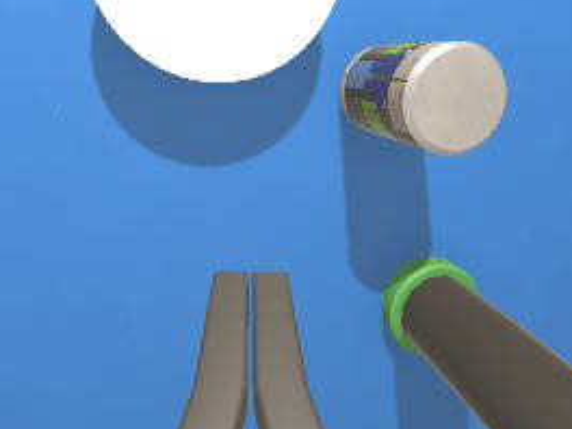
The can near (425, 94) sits 29.7cm from the camera.
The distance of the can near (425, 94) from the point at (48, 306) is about 33.0cm.
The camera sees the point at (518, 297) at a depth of 51.6cm.
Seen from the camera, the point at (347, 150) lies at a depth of 41.5cm.
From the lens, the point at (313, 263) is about 44.0cm away.
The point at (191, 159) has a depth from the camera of 37.9cm.
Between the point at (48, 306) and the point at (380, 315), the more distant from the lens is the point at (380, 315).
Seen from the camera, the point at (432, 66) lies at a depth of 29.2cm.
